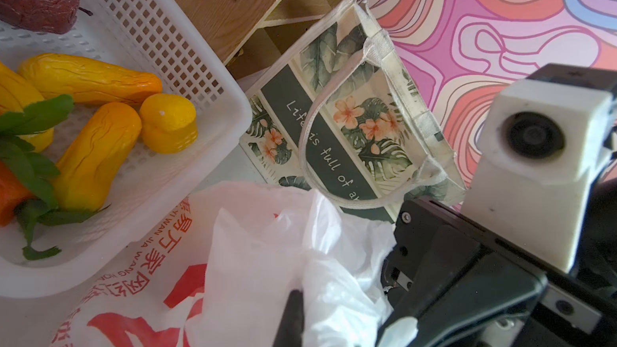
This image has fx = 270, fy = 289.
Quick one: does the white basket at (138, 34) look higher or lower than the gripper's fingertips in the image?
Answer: In the image, the white basket at (138, 34) appears higher than the gripper's fingertips.
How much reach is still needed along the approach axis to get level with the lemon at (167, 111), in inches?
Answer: 8.8 inches forward.
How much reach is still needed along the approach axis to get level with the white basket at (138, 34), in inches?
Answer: 11.6 inches forward.
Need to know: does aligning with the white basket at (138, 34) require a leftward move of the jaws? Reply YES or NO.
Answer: YES.
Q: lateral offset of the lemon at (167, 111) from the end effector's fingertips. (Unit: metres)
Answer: For the lemon at (167, 111): 0.146 metres left.
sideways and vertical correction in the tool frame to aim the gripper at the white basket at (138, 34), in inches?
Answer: Shift 7.8 inches left and 2.7 inches up.
